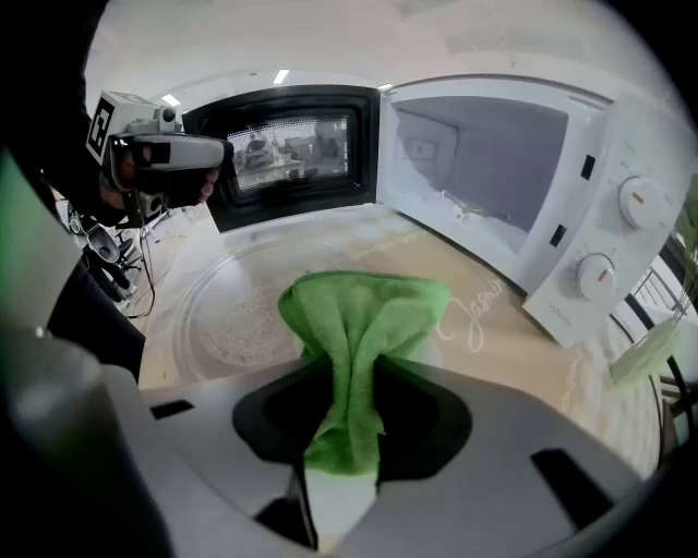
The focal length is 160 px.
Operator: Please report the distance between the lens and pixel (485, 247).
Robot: 195 millimeters
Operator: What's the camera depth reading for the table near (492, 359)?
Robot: 118 millimeters
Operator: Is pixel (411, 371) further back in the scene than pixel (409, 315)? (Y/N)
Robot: N
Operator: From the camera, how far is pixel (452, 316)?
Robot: 156 millimeters
